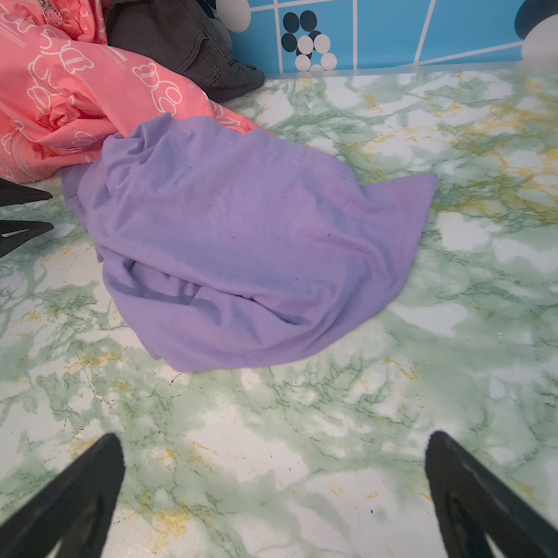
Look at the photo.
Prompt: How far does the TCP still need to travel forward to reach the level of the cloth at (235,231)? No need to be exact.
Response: 26 cm

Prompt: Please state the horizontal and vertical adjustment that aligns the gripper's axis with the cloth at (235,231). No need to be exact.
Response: 3 cm left, 3 cm down

